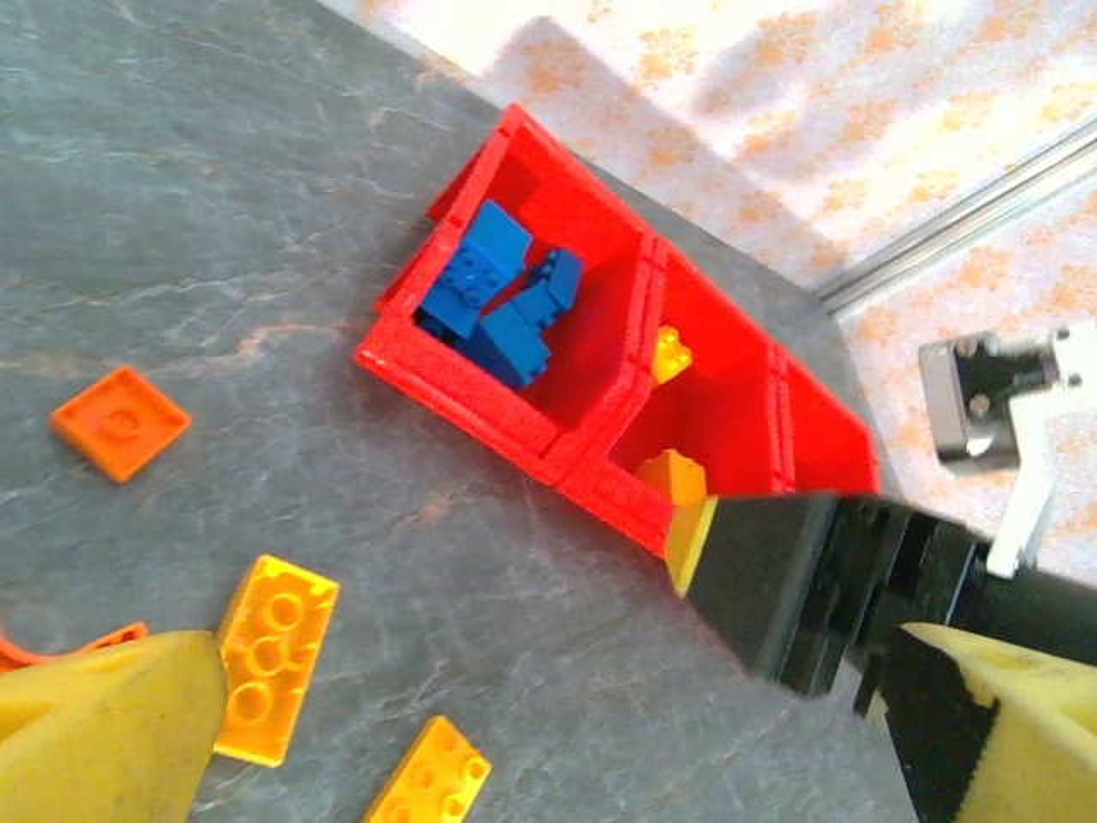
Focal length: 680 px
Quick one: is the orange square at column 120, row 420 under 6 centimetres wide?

yes

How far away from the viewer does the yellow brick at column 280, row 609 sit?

24.2 centimetres

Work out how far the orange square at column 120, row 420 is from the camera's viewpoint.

24.5 centimetres

